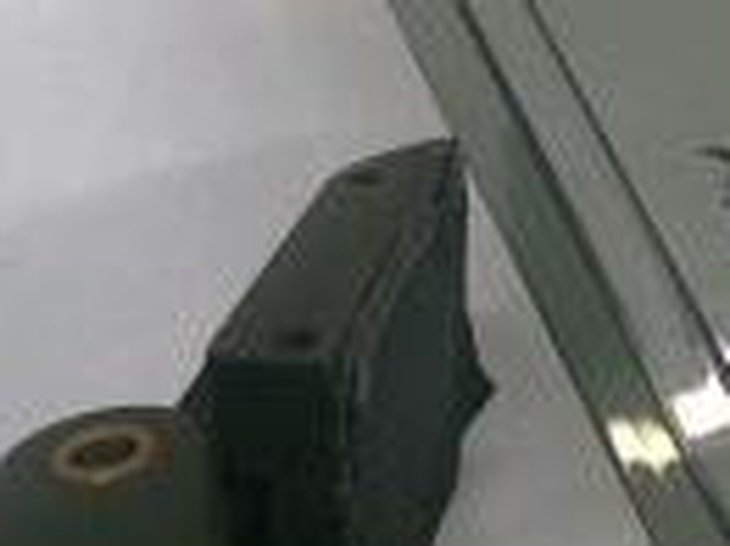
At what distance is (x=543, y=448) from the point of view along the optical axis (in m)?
0.12

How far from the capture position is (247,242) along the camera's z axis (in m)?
0.13

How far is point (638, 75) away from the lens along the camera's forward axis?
5.41 inches

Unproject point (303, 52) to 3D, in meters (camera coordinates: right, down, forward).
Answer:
(-0.006, -0.025, 0.138)

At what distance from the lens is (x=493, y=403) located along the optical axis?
0.12 m

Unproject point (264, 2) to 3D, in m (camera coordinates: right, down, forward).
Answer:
(-0.011, -0.031, 0.141)

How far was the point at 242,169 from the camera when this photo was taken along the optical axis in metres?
0.13

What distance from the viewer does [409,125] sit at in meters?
0.13

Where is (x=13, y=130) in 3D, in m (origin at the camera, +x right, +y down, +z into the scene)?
(-0.033, -0.014, 0.127)

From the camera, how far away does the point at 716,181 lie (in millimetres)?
131

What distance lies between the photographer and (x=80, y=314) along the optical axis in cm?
11.9

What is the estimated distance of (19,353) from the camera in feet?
0.38
